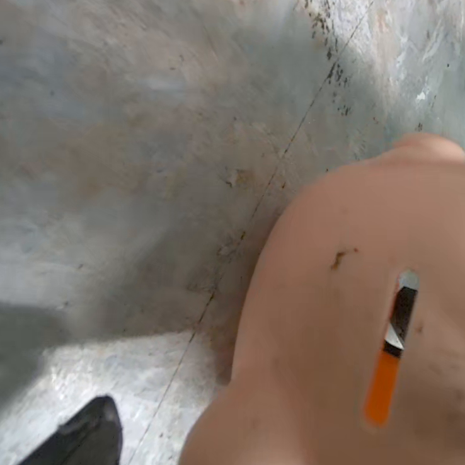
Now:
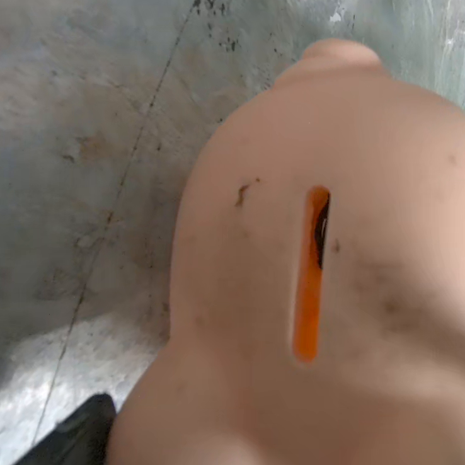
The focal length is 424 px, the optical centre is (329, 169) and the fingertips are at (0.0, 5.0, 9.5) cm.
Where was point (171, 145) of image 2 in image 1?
[291, 185]
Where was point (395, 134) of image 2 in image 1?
out of view
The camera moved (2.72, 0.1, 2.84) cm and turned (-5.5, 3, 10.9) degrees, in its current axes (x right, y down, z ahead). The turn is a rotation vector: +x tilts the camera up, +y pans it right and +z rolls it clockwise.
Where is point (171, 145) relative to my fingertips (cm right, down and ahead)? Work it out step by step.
Match in image 1: (291, 185)
Lens distortion: small
Without the rotation = (291, 185) rotated by (5.5, -3, -10.9) degrees = (268, 154)
Parallax in x = 268 - 171 = 97 px
Pixels from centre = 268 - 329 = -61 px
Depth = (focal length * move right - pixels from centre * move ahead) / parallax = (424 * 2.72 - (-61) * 2.84) / 97 = (1153.28 - (-173.24)) / 97 = 1326.52 / 97 = 13.7 cm
Right of the camera = (x - centre x) * depth / focal length = (171 - 329) * 13.7 / 424 = -5.1 cm
Down from the camera = (y - centre y) * depth / focal length = (145 - 169) * 13.7 / 424 = -0.8 cm
From the fingertips = (right, down, depth) - fingertips = (-5.1, -0.8, 13.7) - (0.0, 5.0, 9.5) = (-5.1, -5.8, 4.2) cm
Would the fingertips close on that exact spot? no
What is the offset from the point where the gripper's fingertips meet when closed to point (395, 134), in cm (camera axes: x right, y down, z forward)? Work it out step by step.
Match in image 1: out of view, so can't triangulate
Depth by eye ~ 8.9 cm
Right of the camera = (x - centre x) * depth / focal length = (395 - 329) * 8.9 / 424 = 1.4 cm
Down from the camera = (y - centre y) * depth / focal length = (134 - 169) * 8.9 / 424 = -0.7 cm
From the fingertips = (right, down, depth) - fingertips = (1.4, -0.7, 8.9) - (0.0, 5.0, 9.5) = (1.4, -5.7, -0.6) cm
Would the fingertips close on that exact spot? no
